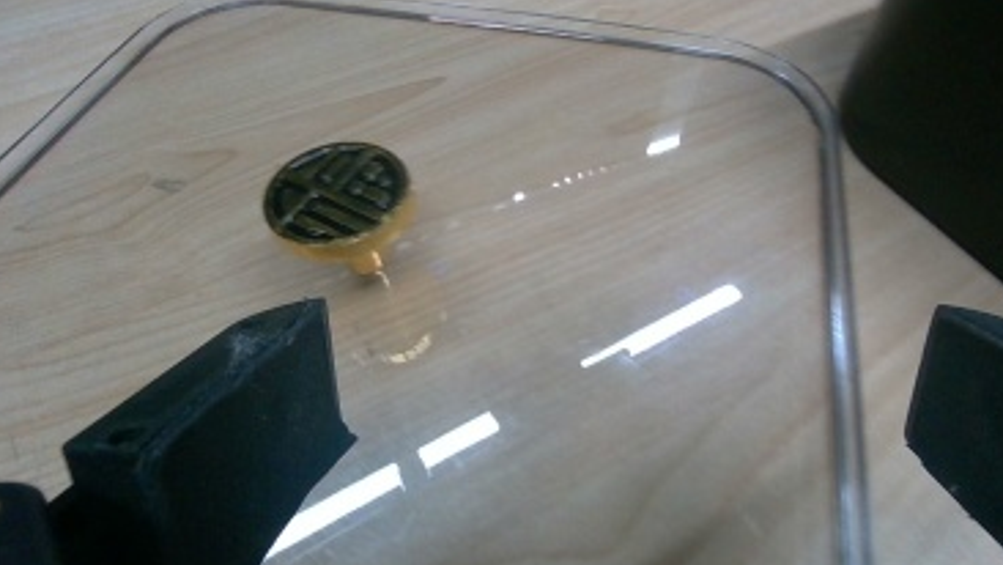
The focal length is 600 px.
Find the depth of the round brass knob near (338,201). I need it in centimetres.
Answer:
around 13.0 cm
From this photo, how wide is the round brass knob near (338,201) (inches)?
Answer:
around 1.2 in
